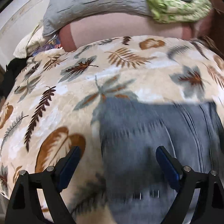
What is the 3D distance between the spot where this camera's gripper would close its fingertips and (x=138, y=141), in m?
0.033

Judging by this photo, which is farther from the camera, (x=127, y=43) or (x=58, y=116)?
(x=127, y=43)

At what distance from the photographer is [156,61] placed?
0.302m

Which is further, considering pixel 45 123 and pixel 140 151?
pixel 45 123

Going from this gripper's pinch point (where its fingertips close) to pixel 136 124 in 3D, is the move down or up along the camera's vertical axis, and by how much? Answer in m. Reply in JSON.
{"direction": "up", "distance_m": 0.024}

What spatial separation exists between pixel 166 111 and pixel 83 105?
7.41 inches

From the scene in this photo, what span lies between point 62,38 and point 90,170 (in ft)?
2.165

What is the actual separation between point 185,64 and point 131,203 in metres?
0.417

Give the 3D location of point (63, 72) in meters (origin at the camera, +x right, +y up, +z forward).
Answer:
(-0.189, 0.152, 0.358)

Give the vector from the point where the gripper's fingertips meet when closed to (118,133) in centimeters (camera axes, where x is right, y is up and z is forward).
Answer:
(0.4, 1.2, 2.1)

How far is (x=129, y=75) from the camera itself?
285mm

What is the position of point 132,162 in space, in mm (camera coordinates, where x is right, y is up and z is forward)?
(27, -68, 129)

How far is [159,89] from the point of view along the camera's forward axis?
24.3 cm

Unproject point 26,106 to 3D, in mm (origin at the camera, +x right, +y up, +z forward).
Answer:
(-314, 26, 295)

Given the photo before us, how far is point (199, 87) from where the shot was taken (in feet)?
0.735

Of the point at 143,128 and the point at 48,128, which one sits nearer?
the point at 143,128

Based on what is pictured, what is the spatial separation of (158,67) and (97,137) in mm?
269

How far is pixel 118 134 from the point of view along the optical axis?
14.8cm

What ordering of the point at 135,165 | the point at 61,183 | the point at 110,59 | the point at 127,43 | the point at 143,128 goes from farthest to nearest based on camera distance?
the point at 127,43 > the point at 110,59 > the point at 143,128 > the point at 135,165 > the point at 61,183

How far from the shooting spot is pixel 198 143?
0.107m

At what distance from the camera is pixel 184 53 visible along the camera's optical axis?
31.8 cm

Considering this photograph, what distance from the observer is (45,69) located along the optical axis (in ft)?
1.353

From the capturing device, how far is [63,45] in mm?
486

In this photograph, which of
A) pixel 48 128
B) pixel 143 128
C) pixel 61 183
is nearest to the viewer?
pixel 61 183

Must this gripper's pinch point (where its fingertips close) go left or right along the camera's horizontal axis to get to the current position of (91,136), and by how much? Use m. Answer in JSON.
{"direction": "left", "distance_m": 0.047}

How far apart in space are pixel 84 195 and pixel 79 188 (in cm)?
1.6

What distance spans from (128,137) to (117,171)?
52 millimetres
